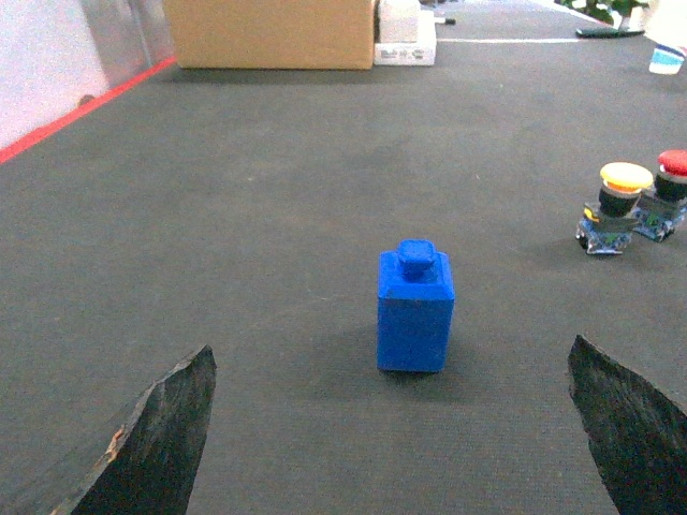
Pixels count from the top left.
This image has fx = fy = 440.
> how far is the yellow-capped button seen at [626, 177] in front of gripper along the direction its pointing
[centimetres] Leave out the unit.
26.9
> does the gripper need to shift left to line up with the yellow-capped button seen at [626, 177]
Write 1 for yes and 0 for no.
0
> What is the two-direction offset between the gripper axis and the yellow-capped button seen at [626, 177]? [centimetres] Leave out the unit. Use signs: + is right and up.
21.8, -4.7
